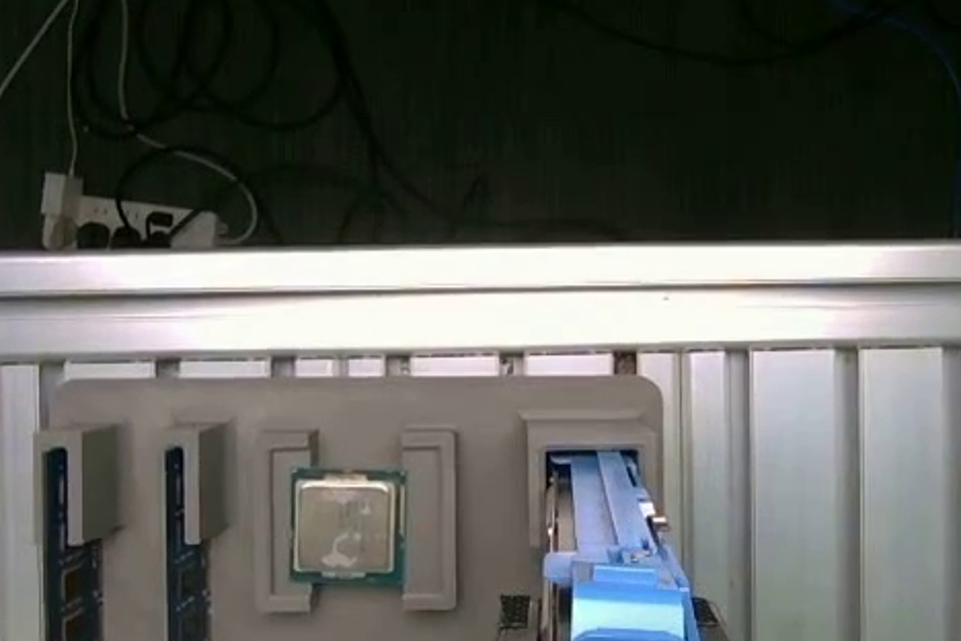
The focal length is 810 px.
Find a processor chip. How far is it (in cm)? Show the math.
Position in the image: (343, 529)
Edges: (292, 525), (403, 528)
Apparent size = √((403 − 292)² + (528 − 525)²) = 111 px
Real size ≈ 3.6 cm
Distance from the camera = focal length × real size ÷ apparent size = 810 × 3.6 ÷ 111 = 26.3 cm
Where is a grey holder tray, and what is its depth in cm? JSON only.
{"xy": [460, 411], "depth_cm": 27.9}
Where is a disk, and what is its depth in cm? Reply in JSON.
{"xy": [623, 607], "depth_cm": 12.8}
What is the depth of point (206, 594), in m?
0.271
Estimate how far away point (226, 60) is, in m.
1.100
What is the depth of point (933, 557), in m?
0.294
